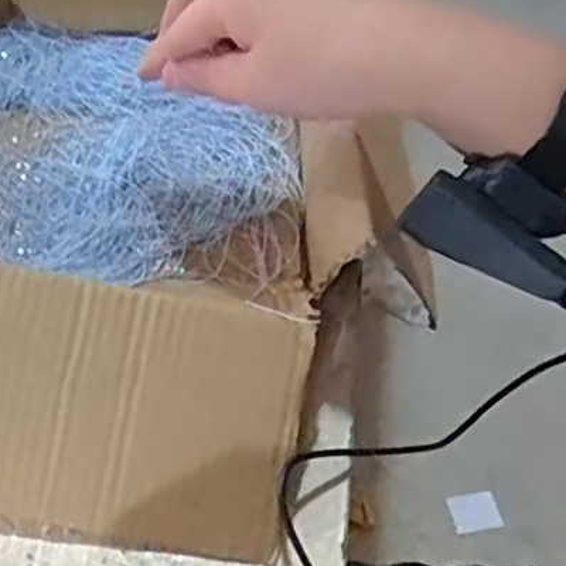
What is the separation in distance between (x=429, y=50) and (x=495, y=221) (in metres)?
0.071

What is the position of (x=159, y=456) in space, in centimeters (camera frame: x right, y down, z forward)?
(-5.6, 7.9, 37.2)

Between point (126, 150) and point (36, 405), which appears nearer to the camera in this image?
point (36, 405)

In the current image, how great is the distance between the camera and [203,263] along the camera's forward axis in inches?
17.73

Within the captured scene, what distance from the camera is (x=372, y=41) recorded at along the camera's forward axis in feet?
1.076

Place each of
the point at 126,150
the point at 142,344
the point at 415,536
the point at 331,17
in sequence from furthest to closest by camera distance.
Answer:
the point at 415,536 > the point at 126,150 > the point at 142,344 > the point at 331,17

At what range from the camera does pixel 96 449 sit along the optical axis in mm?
368

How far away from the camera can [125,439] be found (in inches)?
14.59

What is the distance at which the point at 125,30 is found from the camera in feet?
1.772

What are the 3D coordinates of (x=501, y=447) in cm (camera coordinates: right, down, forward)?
(28.2, 21.8, 114.8)

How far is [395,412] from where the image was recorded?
3.772ft

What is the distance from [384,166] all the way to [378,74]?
7.83 inches

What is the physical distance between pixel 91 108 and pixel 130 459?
0.743ft

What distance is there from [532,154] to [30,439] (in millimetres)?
242

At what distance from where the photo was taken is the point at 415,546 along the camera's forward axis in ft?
3.692

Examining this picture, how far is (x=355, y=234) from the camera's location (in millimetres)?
416

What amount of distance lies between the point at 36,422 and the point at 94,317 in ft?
0.178

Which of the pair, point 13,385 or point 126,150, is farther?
point 126,150

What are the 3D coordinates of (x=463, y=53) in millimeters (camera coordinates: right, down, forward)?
(66, -86, 328)

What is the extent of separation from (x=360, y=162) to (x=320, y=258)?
0.177ft

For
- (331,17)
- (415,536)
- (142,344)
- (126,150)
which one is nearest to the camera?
(331,17)

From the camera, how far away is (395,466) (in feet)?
3.770

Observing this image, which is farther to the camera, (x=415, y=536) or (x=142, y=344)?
(x=415, y=536)
